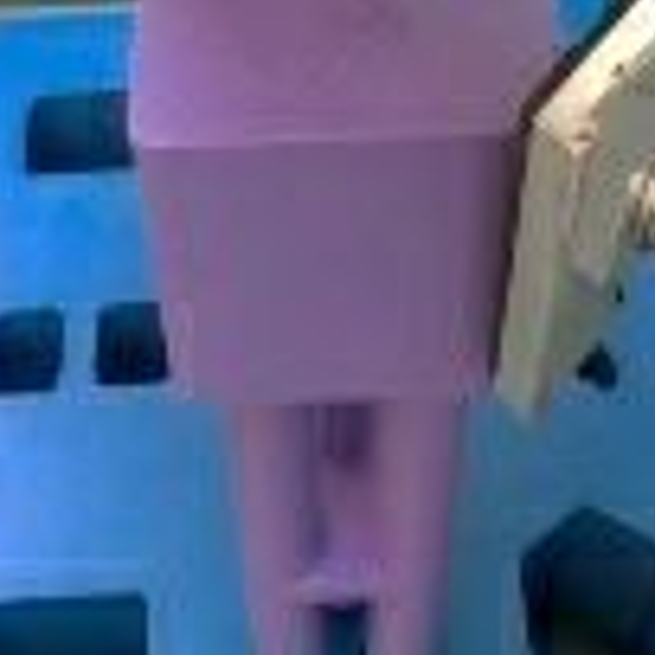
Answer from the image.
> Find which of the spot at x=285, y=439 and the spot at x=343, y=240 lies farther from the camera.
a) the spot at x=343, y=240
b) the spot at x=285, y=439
b
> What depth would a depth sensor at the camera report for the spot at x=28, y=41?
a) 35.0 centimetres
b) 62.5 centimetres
a
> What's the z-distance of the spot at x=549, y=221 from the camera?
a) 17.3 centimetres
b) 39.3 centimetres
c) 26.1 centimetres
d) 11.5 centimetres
d
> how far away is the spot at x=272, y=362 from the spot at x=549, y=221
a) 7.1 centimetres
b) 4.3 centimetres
b
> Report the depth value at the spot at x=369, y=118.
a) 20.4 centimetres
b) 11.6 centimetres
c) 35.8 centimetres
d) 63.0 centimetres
b
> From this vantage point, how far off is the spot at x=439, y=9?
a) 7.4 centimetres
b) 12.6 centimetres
b
